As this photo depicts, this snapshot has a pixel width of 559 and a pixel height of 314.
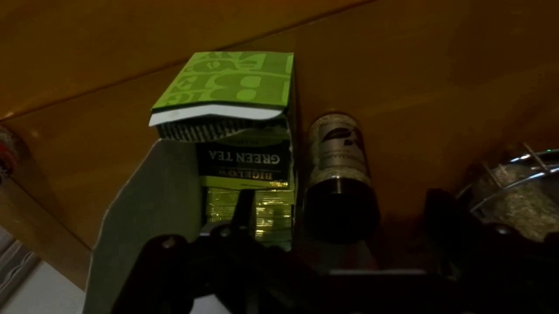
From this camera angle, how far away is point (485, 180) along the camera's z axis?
235mm

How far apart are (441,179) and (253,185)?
161 millimetres

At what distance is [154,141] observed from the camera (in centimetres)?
27.0

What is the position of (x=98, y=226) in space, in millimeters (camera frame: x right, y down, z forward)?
(-201, 74, 351)

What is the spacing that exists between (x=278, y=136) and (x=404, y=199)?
0.14m

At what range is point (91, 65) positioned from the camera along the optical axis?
0.23m

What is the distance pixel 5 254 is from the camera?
485 mm

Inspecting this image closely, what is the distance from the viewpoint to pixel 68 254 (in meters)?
0.39

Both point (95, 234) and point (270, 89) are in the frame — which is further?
point (95, 234)

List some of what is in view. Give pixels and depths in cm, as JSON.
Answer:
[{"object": "open green tea box", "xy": [245, 83], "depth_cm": 16.6}, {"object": "spice bottle", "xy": [339, 150], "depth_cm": 20.7}]

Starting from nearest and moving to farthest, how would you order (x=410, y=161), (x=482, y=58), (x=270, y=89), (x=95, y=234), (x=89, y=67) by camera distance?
1. (x=270, y=89)
2. (x=482, y=58)
3. (x=89, y=67)
4. (x=410, y=161)
5. (x=95, y=234)

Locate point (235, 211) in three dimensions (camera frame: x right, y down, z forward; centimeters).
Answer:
(-1.9, 2.2, 13.0)

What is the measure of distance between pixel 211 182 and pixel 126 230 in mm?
101

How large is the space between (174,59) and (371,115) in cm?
14.8

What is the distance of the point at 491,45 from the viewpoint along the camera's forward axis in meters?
0.20

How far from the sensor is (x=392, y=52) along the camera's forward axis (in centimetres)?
21.1

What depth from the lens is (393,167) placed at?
268 mm

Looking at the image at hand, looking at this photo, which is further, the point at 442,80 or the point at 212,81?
the point at 442,80
